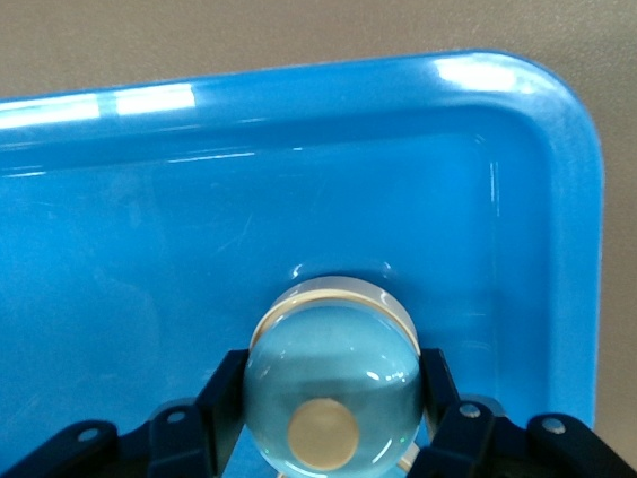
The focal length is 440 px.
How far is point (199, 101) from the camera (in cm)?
11.4
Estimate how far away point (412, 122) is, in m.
0.131
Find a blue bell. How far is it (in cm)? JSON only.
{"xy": [333, 389], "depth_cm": 11.8}
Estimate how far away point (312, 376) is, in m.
0.119
